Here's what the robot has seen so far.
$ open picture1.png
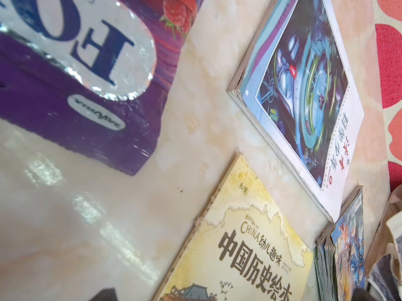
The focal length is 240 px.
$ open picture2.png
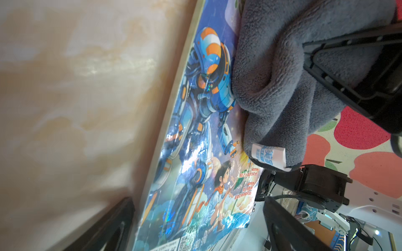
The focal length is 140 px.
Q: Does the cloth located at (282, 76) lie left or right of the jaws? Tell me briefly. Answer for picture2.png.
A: Going by the photo, right.
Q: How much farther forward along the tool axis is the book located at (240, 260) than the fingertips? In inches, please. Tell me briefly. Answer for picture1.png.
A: Around 3.3 inches forward.
